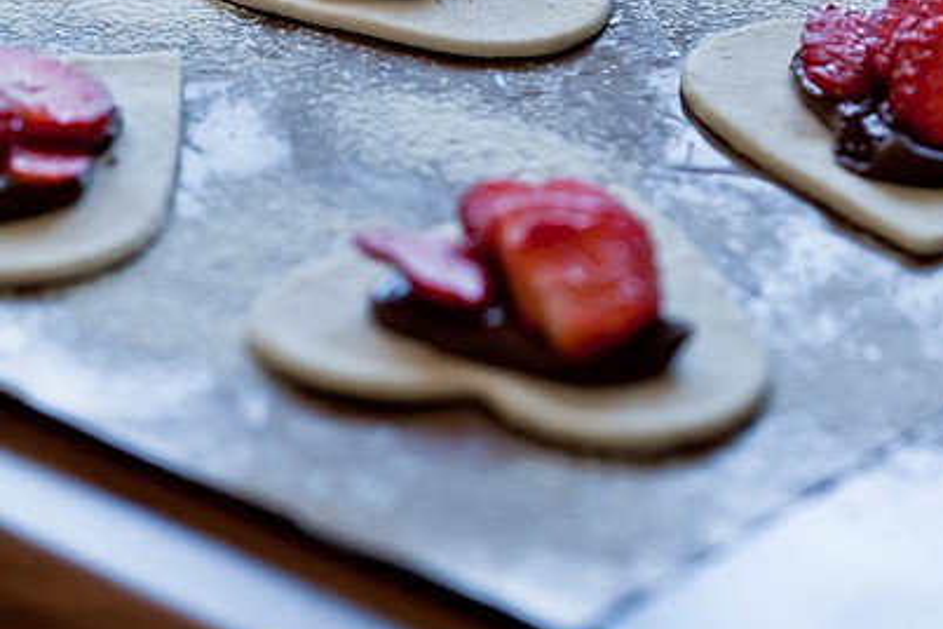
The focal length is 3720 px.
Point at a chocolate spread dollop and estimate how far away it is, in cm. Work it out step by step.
Position in the image: (519, 341)
Opposite edges: (371, 308), (667, 364)
Span in the image = √((667 − 371)² + (364 − 308)²) = 301 px
True span ≈ 4.4 cm
Distance = focal length × true span / span in the image = 3720 × 4.4 / 301 = 54.4 cm
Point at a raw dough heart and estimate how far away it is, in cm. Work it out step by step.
Position in the image: (559, 414)
Opposite edges: (249, 334), (765, 381)
Span in the image = √((765 − 249)² + (381 − 334)²) = 518 px
True span ≈ 7.5 cm
Distance = focal length × true span / span in the image = 3720 × 7.5 / 518 = 53.9 cm
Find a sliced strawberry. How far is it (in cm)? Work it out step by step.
Position in the image: (580, 278)
Opposite edges: (496, 231), (655, 318)
Span in the image = √((655 − 496)² + (318 − 231)²) = 181 px
True span ≈ 2.6 cm
Distance = focal length × true span / span in the image = 3720 × 2.6 / 181 = 53.4 cm
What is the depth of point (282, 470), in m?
0.523
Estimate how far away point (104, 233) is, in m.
0.561
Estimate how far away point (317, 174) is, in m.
0.587
